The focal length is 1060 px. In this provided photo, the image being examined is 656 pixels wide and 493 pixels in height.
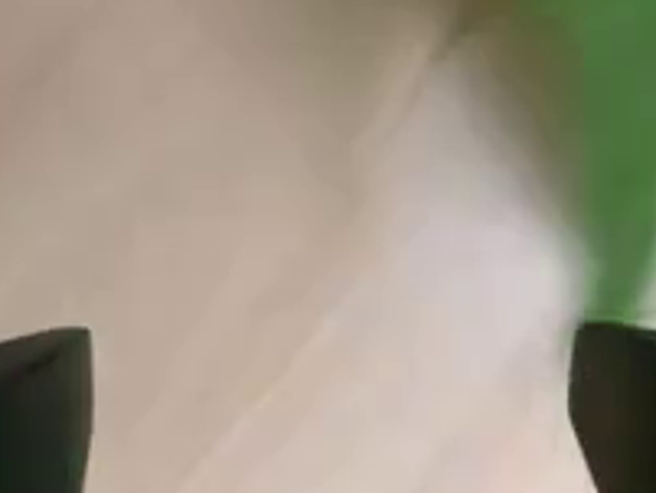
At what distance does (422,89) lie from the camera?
0.550ft

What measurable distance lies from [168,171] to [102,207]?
11mm

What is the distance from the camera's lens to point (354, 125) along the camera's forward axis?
16.3 cm

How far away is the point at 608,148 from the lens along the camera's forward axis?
0.193 meters

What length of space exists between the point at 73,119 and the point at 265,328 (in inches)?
1.86

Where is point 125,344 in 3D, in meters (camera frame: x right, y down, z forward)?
(-0.030, 0.014, 0.152)

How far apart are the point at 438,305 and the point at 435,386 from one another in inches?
0.61

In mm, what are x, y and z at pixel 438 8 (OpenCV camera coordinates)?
(17, -37, 163)

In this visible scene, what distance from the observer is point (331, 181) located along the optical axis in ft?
0.536

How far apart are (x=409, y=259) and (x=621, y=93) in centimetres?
5.0

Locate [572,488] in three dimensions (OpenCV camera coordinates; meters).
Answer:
(0.048, 0.048, 0.219)

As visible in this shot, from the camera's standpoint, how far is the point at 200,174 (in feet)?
0.493

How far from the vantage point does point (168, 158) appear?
0.481 feet

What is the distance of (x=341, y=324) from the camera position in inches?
6.82

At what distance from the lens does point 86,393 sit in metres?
0.099

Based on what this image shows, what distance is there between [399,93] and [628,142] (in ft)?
0.171

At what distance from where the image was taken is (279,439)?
0.569 feet
